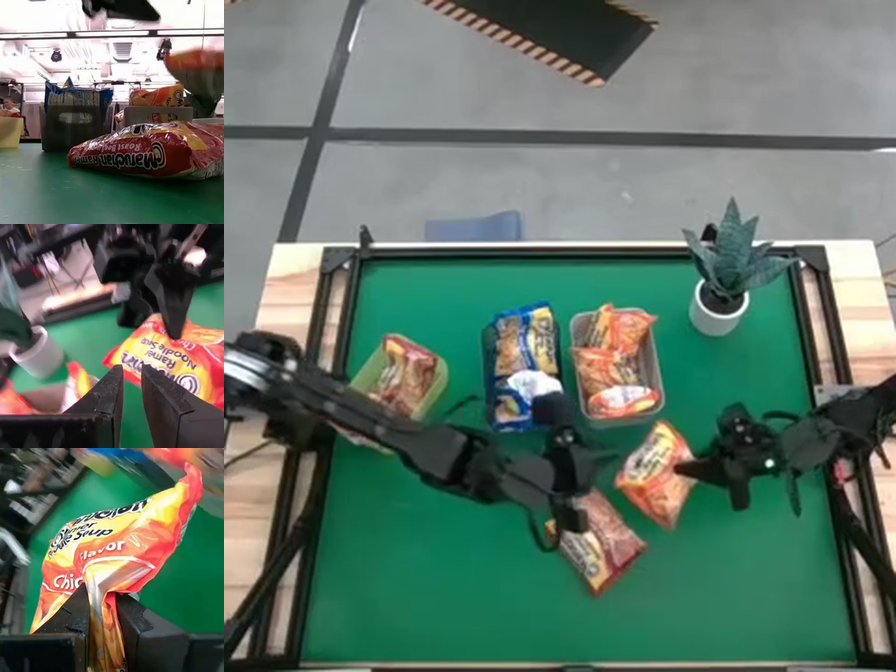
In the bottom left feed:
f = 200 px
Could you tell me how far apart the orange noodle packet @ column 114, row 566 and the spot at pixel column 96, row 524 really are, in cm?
Approximately 3.6 cm.

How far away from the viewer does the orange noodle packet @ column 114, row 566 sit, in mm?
Approximately 81 mm.

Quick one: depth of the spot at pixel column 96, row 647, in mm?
Approximately 77 mm.

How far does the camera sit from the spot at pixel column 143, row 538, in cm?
Approximately 8.4 cm.

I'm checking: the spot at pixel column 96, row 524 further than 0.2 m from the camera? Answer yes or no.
No.

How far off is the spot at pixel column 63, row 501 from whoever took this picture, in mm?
Approximately 647 mm.

